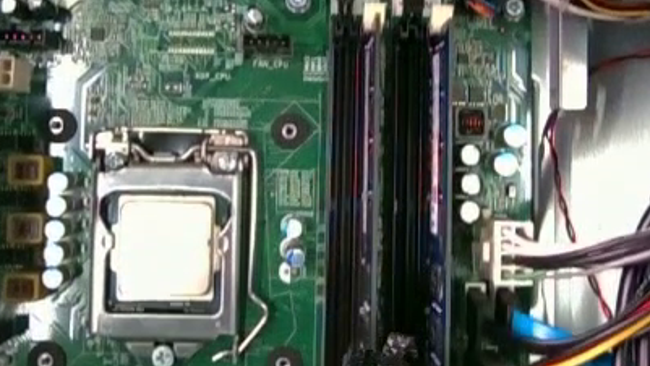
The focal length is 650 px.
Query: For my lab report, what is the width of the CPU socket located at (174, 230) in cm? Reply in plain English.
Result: It's about 5.0 centimetres across.
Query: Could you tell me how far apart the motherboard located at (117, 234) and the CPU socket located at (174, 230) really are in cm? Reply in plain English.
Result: roughly 1.8 centimetres
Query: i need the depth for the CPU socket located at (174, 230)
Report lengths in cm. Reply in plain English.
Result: Approximately 20.2 centimetres.
